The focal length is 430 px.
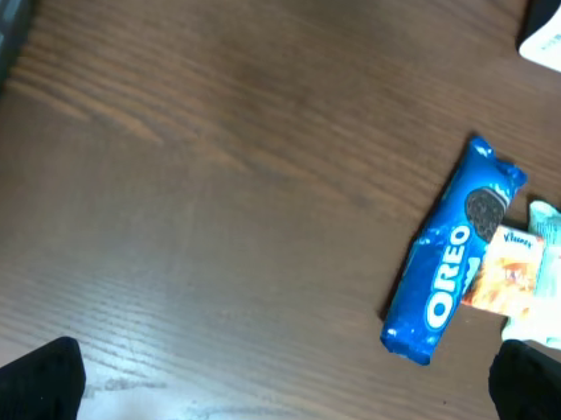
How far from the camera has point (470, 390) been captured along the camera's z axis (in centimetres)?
38.0

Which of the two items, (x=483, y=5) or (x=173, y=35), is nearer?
(x=173, y=35)

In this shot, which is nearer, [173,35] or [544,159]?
[173,35]

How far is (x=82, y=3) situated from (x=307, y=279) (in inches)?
11.30

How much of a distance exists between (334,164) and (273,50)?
4.27 inches

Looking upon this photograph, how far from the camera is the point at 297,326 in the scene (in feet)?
1.178

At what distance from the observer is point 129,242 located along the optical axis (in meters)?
0.341

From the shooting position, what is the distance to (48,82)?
33.6cm

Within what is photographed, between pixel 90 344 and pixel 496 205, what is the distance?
34.5 centimetres

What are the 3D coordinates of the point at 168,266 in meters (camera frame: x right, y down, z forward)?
(-0.089, 0.045, 0.345)

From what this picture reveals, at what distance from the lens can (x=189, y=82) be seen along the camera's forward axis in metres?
0.351

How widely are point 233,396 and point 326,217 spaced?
0.166 meters

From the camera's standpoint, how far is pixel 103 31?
34.2 centimetres

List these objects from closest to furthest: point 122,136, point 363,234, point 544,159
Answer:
point 122,136
point 363,234
point 544,159

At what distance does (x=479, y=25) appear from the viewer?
1.274 ft

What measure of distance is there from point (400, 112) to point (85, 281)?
0.296 m

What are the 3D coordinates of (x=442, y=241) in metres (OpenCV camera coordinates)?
(0.133, 0.026, 0.351)

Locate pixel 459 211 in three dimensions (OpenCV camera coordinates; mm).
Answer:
(148, 2, 352)

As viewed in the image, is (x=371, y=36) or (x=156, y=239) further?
(x=371, y=36)

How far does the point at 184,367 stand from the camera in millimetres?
345

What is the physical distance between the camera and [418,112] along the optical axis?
0.378m

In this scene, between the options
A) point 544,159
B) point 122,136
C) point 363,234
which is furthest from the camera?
point 544,159

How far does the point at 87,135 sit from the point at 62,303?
0.132 metres
